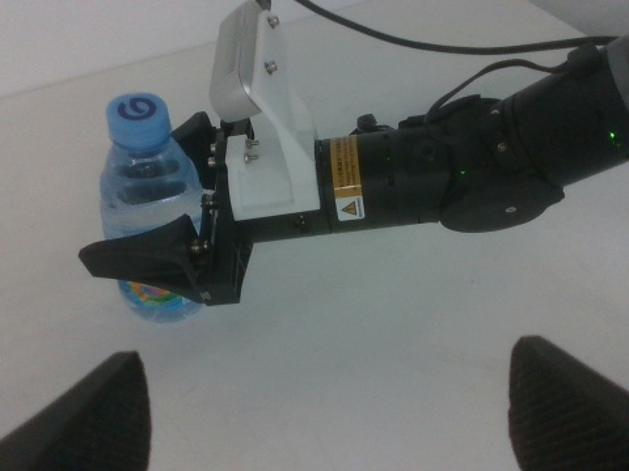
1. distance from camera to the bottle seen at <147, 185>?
It's roughly 0.321 metres from the lens.
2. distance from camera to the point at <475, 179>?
It's roughly 0.306 metres from the lens.
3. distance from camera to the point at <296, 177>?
It's roughly 0.298 metres from the lens.
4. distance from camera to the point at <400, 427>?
It's roughly 0.383 metres from the lens.
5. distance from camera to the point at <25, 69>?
It's roughly 0.569 metres from the lens.
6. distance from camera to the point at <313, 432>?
It's roughly 0.379 metres from the lens.
